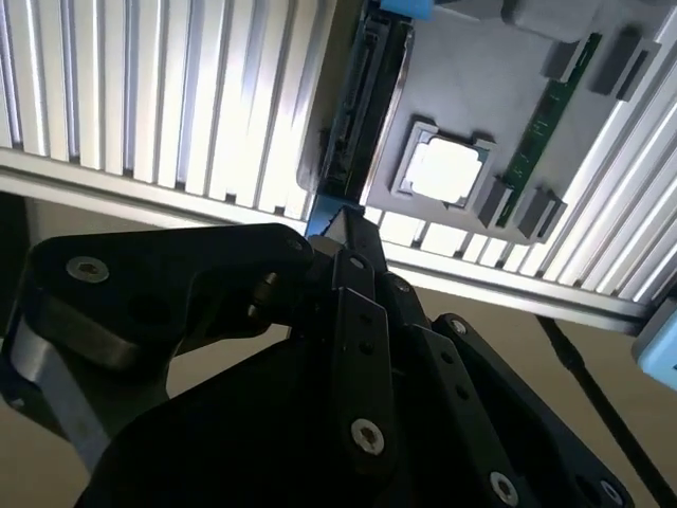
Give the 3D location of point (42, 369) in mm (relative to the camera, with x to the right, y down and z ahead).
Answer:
(-49, 20, 69)

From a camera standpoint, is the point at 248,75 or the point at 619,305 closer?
the point at 248,75

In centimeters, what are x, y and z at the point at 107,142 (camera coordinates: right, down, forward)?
(-17.6, -8.4, 31.9)

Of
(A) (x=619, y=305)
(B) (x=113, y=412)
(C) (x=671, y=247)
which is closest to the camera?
(B) (x=113, y=412)

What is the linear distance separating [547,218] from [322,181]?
0.726ft

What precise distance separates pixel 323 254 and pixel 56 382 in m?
0.076

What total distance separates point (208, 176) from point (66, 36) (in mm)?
131

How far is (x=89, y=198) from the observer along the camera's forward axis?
1.131 ft

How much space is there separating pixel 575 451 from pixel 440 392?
32 mm

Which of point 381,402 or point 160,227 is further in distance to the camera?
point 160,227

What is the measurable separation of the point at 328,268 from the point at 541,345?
54.26 inches

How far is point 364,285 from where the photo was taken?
11.1 cm

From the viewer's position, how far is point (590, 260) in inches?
14.32

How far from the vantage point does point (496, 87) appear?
0.285m

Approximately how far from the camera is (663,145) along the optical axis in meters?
0.309

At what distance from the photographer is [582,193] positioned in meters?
0.330

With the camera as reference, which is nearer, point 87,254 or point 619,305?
point 87,254

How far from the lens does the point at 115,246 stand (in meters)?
0.082

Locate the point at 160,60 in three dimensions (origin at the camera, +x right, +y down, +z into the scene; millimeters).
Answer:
(-122, -133, 289)

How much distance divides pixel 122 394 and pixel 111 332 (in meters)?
0.011

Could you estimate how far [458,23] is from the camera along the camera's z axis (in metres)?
0.266

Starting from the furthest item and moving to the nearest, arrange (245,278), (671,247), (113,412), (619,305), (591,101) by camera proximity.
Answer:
(619,305)
(671,247)
(591,101)
(245,278)
(113,412)

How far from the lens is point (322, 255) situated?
0.127 metres
